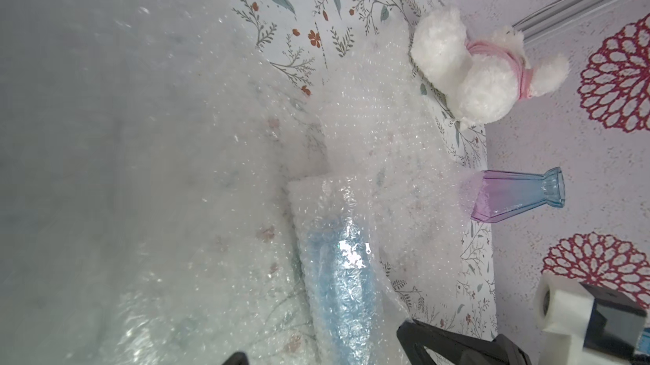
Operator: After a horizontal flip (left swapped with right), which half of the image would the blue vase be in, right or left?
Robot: Left
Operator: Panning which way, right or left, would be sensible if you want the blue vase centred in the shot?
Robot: Right
